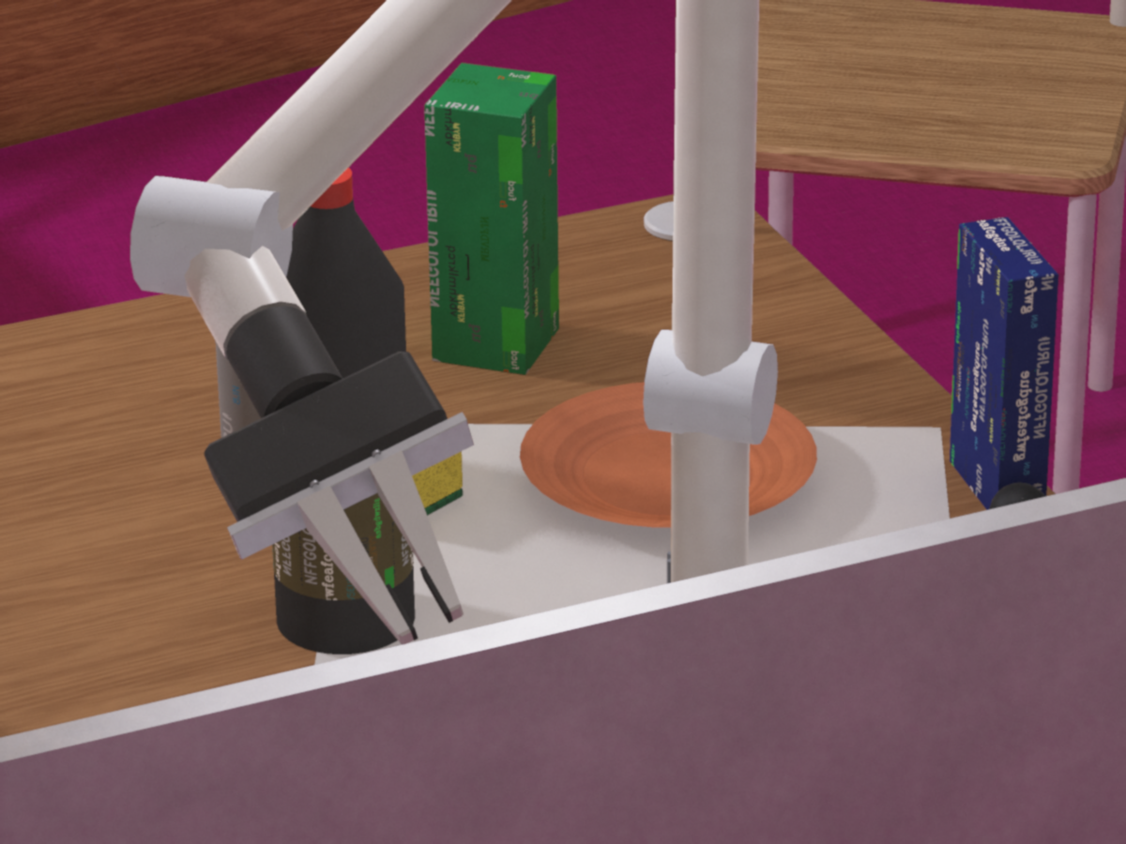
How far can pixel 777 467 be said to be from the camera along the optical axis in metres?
2.70

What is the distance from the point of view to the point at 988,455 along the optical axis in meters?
2.65

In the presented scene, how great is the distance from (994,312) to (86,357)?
0.67 m

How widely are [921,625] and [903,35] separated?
2.46 m

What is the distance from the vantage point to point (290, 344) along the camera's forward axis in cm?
202.7

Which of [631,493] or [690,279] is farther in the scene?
[631,493]

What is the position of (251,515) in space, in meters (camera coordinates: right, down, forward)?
(-0.152, 0.046, 1.985)

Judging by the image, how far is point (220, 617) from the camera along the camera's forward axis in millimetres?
2566

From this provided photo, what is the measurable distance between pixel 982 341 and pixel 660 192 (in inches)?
100.78

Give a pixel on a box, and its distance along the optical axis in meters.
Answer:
[493, 218], 2.791 meters

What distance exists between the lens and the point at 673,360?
239.2 cm

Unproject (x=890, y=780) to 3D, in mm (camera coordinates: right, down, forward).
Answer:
(171, 187, 2110)

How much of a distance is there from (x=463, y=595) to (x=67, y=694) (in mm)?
265

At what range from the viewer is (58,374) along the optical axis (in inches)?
112.29

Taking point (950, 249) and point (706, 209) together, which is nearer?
point (706, 209)

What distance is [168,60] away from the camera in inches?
212.52

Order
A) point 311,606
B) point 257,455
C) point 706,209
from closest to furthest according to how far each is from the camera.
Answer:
point 257,455 < point 706,209 < point 311,606

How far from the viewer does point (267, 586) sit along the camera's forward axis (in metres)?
2.60
